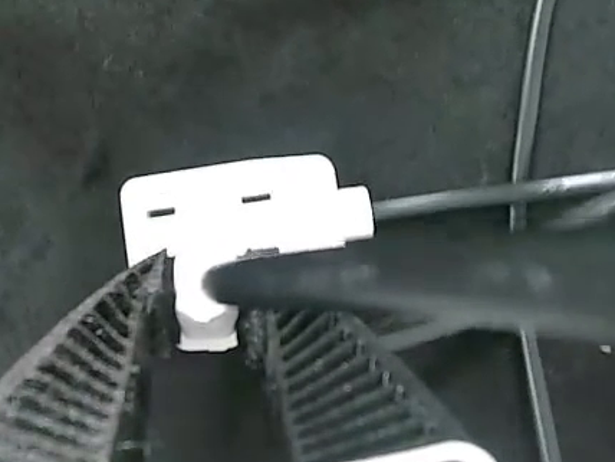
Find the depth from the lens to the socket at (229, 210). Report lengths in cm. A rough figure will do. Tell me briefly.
Maybe 14cm.
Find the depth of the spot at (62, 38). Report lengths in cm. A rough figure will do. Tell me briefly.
Maybe 17cm.
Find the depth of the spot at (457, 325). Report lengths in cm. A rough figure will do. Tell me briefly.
Maybe 16cm.
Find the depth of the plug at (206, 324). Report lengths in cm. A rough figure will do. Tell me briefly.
Maybe 12cm.
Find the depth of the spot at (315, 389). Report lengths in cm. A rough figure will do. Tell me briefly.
Maybe 10cm.
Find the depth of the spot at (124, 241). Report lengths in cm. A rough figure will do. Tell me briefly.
Maybe 16cm.
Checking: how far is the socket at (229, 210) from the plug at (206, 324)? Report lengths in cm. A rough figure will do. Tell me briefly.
Just about 3cm.
